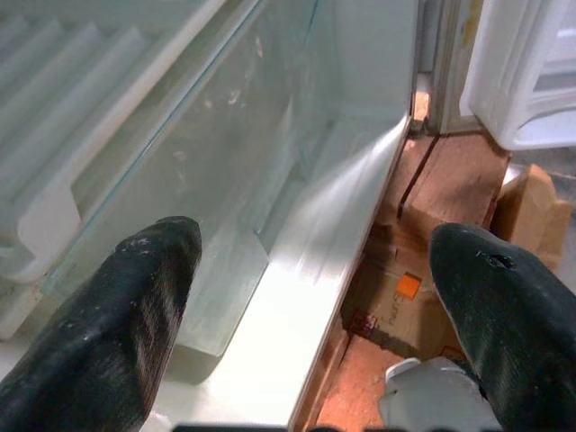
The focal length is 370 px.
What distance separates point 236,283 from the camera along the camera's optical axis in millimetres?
351

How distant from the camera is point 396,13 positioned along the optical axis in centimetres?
35.8

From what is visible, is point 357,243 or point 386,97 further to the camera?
point 386,97

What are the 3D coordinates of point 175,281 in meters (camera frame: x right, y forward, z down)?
(-0.026, 0.083, 0.014)

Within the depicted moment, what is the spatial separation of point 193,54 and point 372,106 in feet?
0.999

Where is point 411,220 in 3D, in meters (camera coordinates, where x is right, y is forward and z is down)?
(0.163, 0.488, 0.004)

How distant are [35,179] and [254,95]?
0.175 metres

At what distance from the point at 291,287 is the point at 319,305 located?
0.112ft

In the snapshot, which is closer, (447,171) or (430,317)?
(447,171)

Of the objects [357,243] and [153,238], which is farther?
[357,243]

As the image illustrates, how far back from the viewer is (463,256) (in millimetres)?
83

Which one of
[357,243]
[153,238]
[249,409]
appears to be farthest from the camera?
[357,243]

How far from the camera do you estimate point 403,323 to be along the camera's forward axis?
23.61 inches

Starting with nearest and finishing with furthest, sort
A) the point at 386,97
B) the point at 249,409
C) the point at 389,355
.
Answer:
1. the point at 249,409
2. the point at 386,97
3. the point at 389,355

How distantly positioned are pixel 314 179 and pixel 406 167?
14.4cm

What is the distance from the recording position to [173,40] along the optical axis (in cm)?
19.8

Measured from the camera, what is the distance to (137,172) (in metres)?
0.201

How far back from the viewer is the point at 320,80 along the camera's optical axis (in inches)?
15.71

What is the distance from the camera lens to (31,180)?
166mm

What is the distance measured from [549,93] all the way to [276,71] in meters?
0.245

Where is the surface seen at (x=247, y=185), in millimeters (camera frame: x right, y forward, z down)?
(-38, 333, -29)

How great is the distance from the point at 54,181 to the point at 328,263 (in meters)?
0.272

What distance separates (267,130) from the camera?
332 mm
